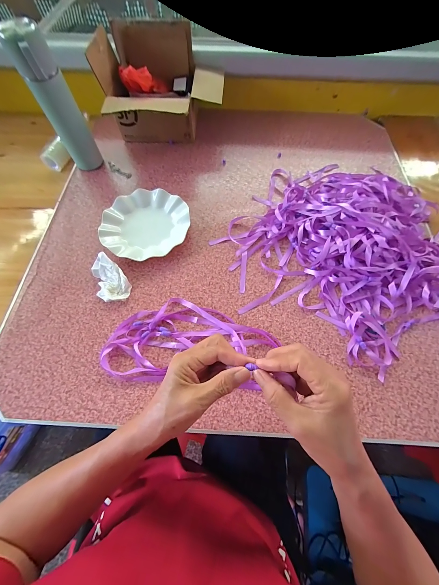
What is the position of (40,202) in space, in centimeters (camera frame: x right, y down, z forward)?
(-46.1, -23.1, 58.3)

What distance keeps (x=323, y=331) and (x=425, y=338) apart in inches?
7.09

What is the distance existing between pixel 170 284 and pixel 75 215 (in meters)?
0.282

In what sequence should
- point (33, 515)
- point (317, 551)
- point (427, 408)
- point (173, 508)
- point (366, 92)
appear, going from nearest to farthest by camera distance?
point (33, 515) < point (173, 508) < point (427, 408) < point (317, 551) < point (366, 92)

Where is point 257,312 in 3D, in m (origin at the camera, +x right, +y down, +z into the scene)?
(0.071, 0.038, 0.422)

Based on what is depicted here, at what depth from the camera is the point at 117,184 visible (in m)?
0.548

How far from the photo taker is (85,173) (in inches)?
21.86

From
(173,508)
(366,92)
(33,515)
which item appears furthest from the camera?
(366,92)

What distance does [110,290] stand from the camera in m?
0.427

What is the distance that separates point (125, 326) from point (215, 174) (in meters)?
0.419

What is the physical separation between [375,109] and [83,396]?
1.019m

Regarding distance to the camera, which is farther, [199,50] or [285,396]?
[199,50]

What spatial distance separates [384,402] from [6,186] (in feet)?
3.024

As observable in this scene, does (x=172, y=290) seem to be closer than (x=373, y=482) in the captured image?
No

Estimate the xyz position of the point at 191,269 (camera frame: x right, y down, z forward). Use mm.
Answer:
(-56, -47, 458)

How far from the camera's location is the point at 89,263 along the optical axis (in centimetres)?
46.0

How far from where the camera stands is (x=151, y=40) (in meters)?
0.519

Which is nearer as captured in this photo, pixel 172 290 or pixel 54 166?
pixel 172 290

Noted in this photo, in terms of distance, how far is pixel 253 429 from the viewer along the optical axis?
0.344 m

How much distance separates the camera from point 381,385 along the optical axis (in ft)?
1.209

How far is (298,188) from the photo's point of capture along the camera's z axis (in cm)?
51.6

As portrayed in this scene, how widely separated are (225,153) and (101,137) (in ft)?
1.154

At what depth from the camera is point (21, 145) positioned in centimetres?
61.1
